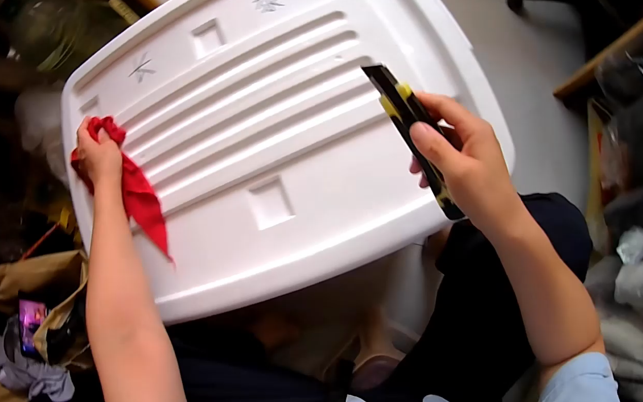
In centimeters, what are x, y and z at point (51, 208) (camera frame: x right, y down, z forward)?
(-87.2, 4.4, 75.3)

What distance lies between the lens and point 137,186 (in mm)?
419

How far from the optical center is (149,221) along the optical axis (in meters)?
0.414

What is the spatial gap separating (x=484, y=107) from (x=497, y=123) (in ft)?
0.086

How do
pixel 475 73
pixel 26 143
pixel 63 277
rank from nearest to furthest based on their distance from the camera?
pixel 475 73, pixel 63 277, pixel 26 143

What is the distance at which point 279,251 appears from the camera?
409mm

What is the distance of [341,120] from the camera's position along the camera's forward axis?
397 mm

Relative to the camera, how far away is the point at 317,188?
0.404 metres

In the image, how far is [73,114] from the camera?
437mm

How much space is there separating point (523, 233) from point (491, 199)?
0.046 m

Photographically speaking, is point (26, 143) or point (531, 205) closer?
point (531, 205)

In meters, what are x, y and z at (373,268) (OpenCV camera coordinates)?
(0.145, 0.185, 0.851)

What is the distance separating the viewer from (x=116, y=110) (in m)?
0.445

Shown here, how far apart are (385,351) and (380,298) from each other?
0.213 meters

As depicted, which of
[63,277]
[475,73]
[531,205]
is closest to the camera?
[531,205]

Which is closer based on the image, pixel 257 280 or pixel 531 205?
pixel 531 205

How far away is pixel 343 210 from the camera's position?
0.401 m

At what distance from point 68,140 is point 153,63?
0.716 ft

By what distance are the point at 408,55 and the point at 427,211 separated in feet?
0.683

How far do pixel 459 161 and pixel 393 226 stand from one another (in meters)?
0.164

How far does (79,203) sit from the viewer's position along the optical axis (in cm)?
42.3

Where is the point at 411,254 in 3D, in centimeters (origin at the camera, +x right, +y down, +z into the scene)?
(24.1, 14.3, 81.0)
